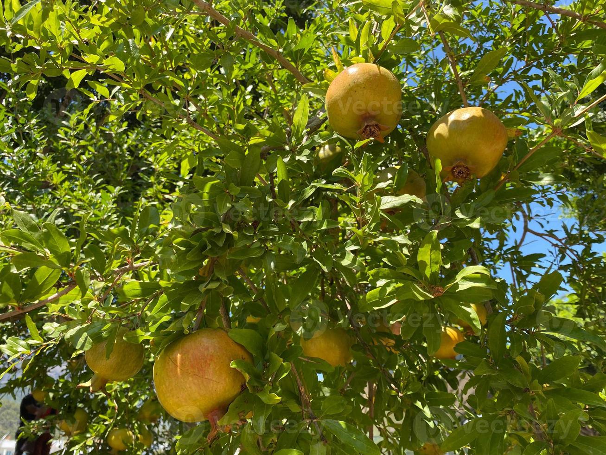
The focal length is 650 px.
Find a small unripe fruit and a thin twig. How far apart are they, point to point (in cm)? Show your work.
Small unripe fruit: pixel (467, 142), depth: about 67.5 cm
Thin twig: pixel (454, 68), depth: about 71.4 cm
Difference in the image plane: about 8.7 cm
Depth difference = 71.4 - 67.5 = 3.9 cm
Total distance = sqrt(difference in the image plane^2 + depth difference^2) = sqrt(8.7^2 + 3.9^2) = 9.5 cm
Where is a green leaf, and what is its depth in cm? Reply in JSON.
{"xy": [430, 256], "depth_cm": 58.0}
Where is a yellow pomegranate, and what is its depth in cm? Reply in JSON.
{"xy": [199, 375], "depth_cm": 56.8}
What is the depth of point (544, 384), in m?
0.622
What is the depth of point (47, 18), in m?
0.699
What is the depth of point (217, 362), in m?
0.572
